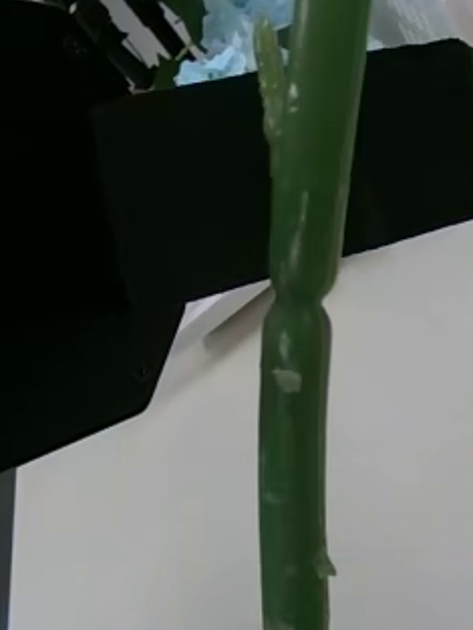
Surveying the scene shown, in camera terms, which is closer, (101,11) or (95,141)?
(95,141)

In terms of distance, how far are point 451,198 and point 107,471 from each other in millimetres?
610

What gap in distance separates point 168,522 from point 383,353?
0.20 meters

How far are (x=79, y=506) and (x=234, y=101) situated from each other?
0.60m

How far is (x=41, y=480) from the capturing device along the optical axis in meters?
0.74

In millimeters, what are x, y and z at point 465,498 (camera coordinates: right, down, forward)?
(126, 100, 426)

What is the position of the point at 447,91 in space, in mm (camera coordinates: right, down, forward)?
(26, -28, 97)

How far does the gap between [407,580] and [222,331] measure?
32.0 centimetres

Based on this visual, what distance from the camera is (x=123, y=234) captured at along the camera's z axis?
0.12m

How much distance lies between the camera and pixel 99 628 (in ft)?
1.84

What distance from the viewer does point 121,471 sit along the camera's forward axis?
663 mm

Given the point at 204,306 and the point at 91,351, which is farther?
the point at 204,306

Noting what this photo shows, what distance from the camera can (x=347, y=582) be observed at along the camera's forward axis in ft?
1.46

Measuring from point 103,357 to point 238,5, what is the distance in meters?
0.62

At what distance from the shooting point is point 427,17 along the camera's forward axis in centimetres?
62.1

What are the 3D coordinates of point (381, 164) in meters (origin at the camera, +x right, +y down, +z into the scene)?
(0.019, -0.019, 0.100)

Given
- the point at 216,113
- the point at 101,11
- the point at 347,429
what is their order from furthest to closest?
the point at 101,11 > the point at 347,429 > the point at 216,113

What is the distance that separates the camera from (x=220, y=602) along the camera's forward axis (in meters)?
0.50

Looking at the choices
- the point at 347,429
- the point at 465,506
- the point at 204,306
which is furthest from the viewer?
the point at 204,306

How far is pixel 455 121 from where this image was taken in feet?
0.32

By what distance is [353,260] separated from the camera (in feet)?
2.07

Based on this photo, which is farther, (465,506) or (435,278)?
(435,278)

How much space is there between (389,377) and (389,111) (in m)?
0.44
